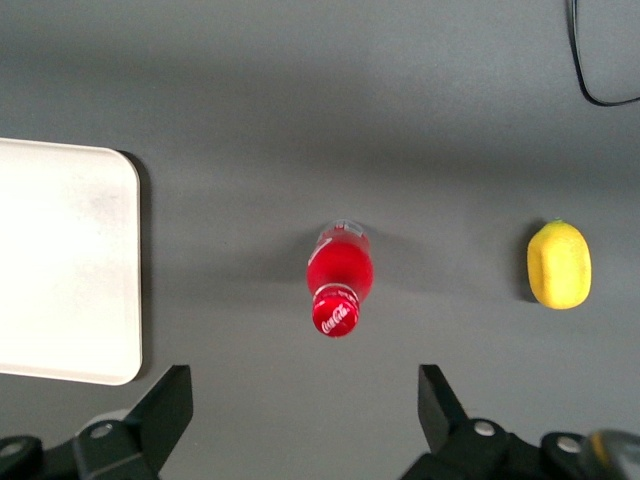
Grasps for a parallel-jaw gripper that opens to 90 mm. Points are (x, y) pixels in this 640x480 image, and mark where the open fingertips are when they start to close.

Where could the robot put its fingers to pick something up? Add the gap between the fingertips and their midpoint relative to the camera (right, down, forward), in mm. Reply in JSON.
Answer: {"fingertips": [[297, 296], [374, 299]], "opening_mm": 49, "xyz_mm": [7, 37, 248]}

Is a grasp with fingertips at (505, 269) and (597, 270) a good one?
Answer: Yes

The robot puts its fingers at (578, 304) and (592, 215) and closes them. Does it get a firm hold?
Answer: No

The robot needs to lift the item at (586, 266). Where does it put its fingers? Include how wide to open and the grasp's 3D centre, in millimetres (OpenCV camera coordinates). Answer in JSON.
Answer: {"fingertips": [[509, 261], [593, 256]], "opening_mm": 80, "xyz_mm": [221, 18, 373]}

